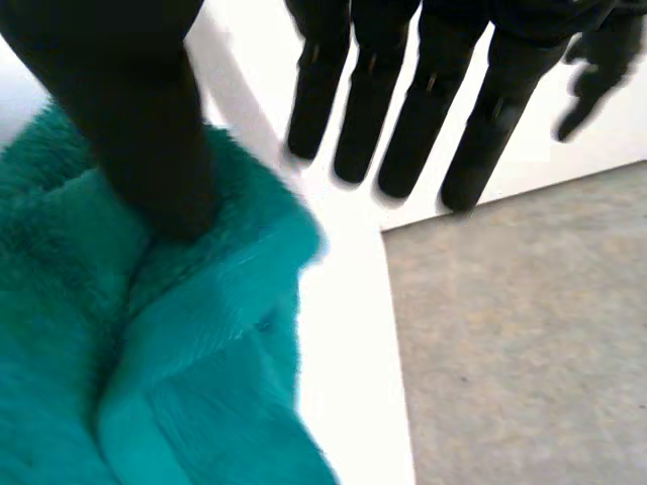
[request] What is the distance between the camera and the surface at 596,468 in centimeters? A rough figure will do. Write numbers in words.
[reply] fifty-one centimetres
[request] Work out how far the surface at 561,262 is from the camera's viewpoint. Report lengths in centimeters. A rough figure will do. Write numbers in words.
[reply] seventy centimetres
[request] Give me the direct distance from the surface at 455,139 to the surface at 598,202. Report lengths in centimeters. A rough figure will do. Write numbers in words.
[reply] thirty centimetres
